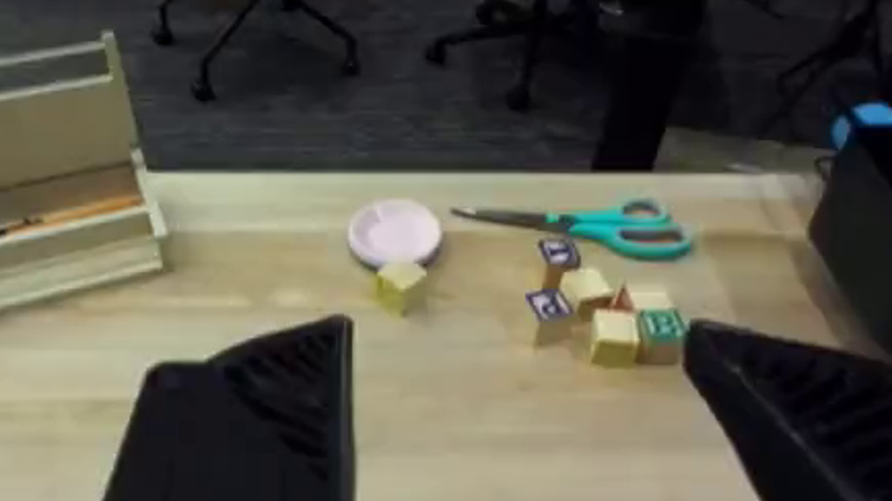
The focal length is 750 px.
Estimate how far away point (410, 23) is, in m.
2.94
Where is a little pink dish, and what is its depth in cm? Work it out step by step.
Location: (394, 231)
Edge pixels: (349, 234), (441, 234)
Size in pixels = 441 - 349 = 92 px
True size ≈ 8.1 cm
Distance from the camera = focal length * true size / size in pixels = 750 * 8.1 / 92 = 66.0 cm
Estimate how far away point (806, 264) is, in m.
0.65
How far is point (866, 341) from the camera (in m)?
0.59
